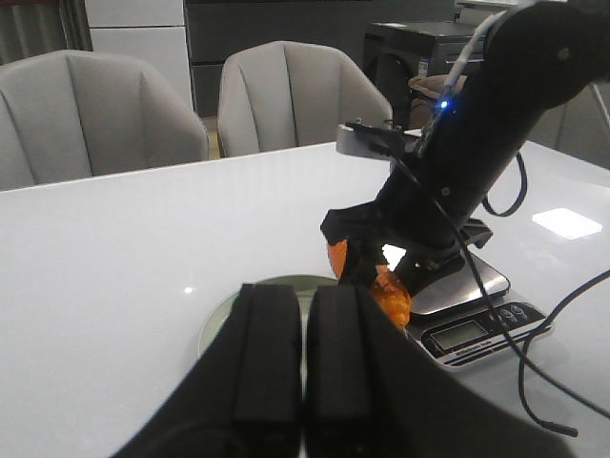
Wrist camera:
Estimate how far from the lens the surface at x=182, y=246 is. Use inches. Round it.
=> around 25 in
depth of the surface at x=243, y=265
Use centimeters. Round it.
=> around 60 cm
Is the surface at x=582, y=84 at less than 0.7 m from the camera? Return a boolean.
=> true
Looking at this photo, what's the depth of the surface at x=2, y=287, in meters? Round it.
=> around 0.56 m
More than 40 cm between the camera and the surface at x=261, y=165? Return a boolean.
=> true
